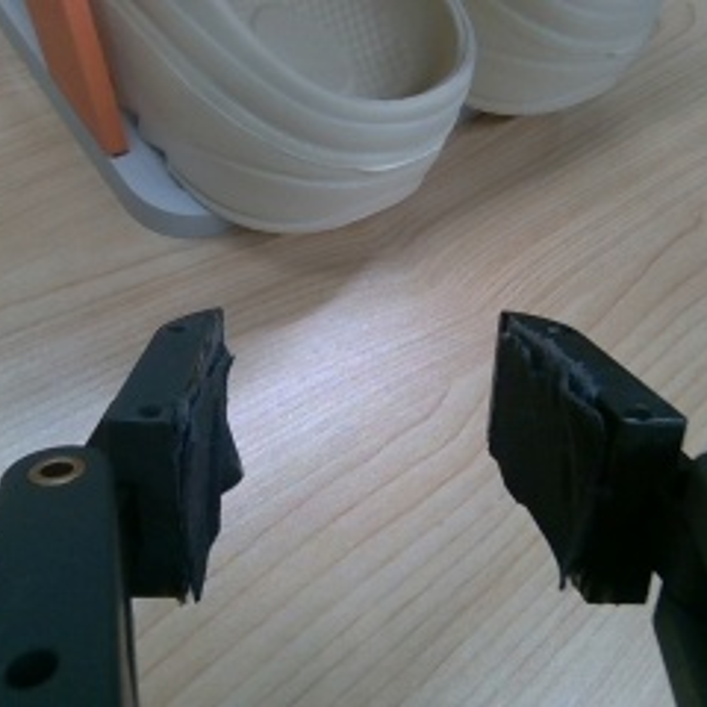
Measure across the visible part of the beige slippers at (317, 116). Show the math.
Physical span ≈ 9.2 cm
Edge pixels: (136, 116), (458, 116)
Span in the image = 458 - 136 = 322 px
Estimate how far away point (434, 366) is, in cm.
20.4
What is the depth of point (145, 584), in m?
0.080
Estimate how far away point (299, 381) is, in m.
0.190
